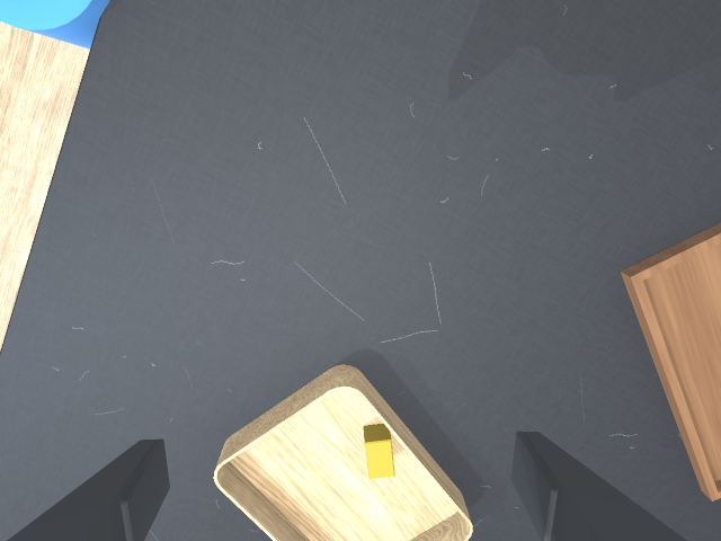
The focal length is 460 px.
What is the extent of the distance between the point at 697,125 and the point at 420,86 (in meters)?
0.196

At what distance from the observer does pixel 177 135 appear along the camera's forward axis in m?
0.307

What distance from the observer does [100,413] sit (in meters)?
0.368

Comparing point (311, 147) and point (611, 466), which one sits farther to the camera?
point (611, 466)

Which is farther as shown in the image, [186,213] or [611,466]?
[611,466]

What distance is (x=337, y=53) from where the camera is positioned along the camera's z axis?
296mm

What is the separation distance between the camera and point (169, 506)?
0.398 m

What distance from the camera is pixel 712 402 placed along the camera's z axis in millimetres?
386

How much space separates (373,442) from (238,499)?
0.117 meters

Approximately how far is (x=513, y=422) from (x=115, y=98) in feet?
1.257

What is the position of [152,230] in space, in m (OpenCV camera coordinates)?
(-0.147, -0.028, 0.326)

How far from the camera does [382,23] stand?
292 mm

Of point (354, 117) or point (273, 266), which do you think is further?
point (273, 266)

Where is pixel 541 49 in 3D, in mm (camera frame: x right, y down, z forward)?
(118, -144, 301)

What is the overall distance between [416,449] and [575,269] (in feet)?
0.611

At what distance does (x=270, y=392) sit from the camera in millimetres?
369

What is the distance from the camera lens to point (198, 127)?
0.306 meters
